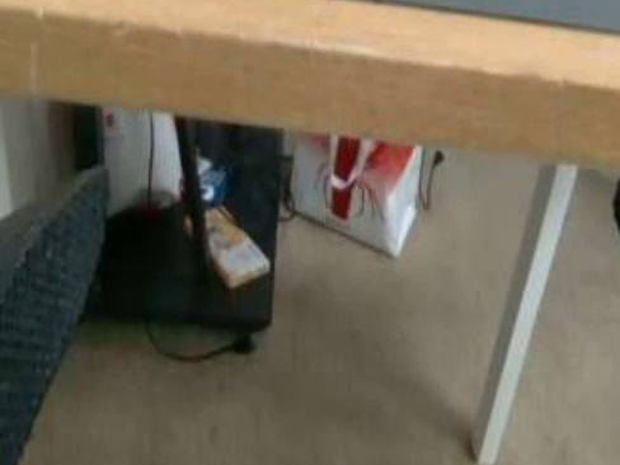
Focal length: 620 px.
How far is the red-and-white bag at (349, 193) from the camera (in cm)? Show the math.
True span ~ 32.9 cm
Edges: (287, 185), (420, 204)
Span in pixels = sqrt((420 - 287)**2 + (204 - 185)**2) = 134 px
Depth = focal length * true span / span in pixels = 620 * 32.9 / 134 = 152.2 cm
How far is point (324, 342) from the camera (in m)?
1.204
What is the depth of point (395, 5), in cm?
21.0
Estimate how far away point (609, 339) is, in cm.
130.7
